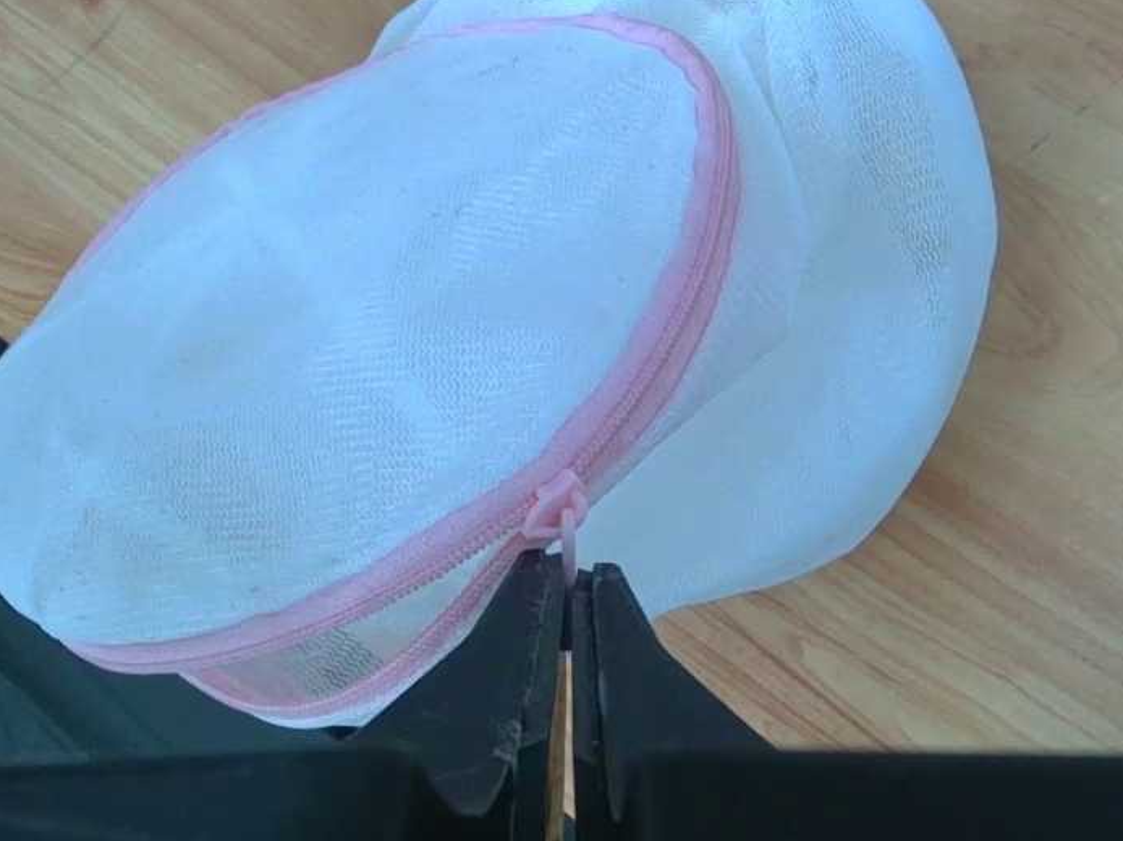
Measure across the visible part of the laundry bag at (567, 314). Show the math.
True span ≈ 17.8 cm
Endpoints: (102, 667), (939, 32)
Apparent span = √((939 − 102)² + (667 − 32)²) = 1051 px
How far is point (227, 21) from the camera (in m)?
0.315
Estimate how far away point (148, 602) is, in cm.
14.9
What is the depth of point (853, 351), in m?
0.187
